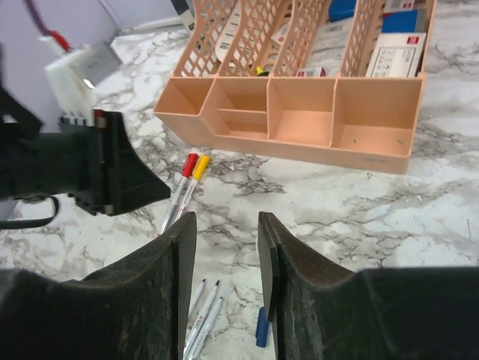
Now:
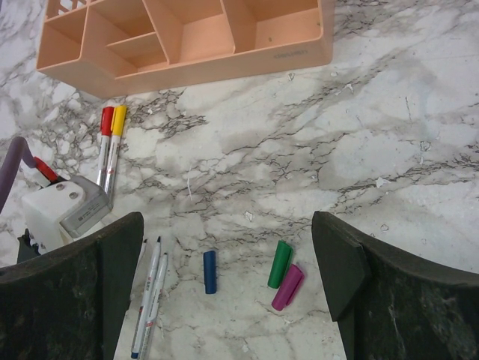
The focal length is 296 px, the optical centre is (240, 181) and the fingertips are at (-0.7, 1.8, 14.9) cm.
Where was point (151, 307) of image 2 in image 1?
[196, 346]
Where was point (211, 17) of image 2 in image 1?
[310, 111]
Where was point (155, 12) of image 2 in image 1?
[271, 98]
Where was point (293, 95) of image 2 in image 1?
[367, 191]
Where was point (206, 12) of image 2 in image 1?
[309, 106]
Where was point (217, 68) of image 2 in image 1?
[308, 152]
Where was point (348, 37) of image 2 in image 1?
[422, 158]
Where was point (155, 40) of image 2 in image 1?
[263, 117]
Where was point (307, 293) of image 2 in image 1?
out of view
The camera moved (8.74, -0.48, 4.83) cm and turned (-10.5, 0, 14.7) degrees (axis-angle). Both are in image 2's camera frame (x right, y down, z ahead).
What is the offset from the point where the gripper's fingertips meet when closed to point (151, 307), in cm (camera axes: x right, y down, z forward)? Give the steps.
Match in image 1: (196, 346)
Lens distortion: small
Without the rotation = (196, 346) rotated by (10.5, 0, -14.7) degrees = (233, 286)
Shift in x = 233 - 151 = 82 px
Pixels from centre = 233 - 240 = -7 px
Depth = (focal length × move right - pixels from centre × move ahead) / shift = (296 × 8.74 - (-7) × 4.83) / 82 = (2587.04 - (-33.81)) / 82 = 2620.85 / 82 = 32.0 cm
Right of the camera ≈ -9.8 cm
Down from the camera ≈ 13.8 cm
From the fingertips = (right, down, depth) - fingertips = (-9.8, 13.8, 32.0) - (-0.7, 1.8, 14.9) = (-9.1, 12.0, 17.1) cm
Between the fingers? no
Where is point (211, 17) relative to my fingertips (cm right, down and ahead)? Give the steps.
Match in image 1: (310, 111)
Lens distortion: small
Without the rotation = (310, 111) rotated by (10.5, 0, -14.7) degrees = (286, 34)
Shift in x = 286 - 211 = 75 px
Pixels from centre = 286 - 240 = 46 px
Depth = (focal length × move right - pixels from centre × move ahead) / shift = (296 × 8.74 - 46 × 4.83) / 75 = (2587.04 - 222.18) / 75 = 2364.86 / 75 = 31.5 cm
Right of the camera ≈ -3.2 cm
Down from the camera ≈ -17.6 cm
From the fingertips = (right, down, depth) - fingertips = (-3.2, -17.6, 31.5) - (-0.7, 1.8, 14.9) = (-2.5, -19.4, 16.6) cm
Between the fingers? no
